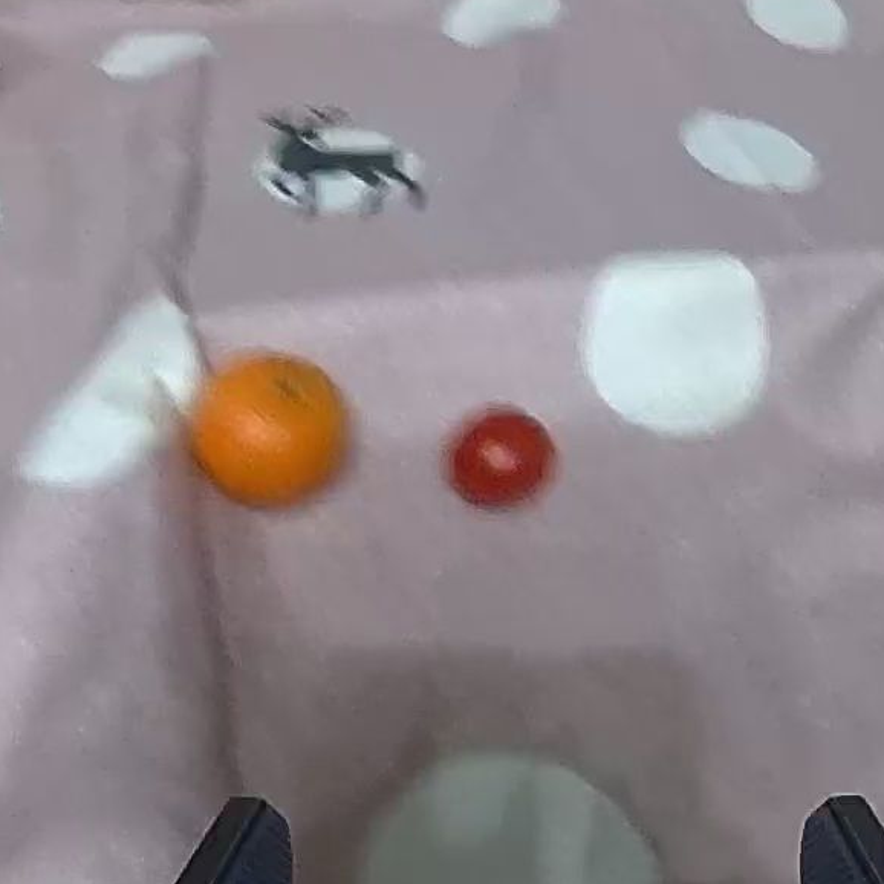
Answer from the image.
[request] An arrow in the image starts at the small red tomato at pixel (500, 455) and ends at the orange at pixel (266, 424). Ignoring vertical movement, which way does it point, right or left? Format: JSON
[reply] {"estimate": "left"}
[request] Looking from the camera, should the label 'the orange at pixel (266, 424) is on the left of the small red tomato at pixel (500, 455)' be rejected? Format: JSON
[reply] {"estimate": "no"}
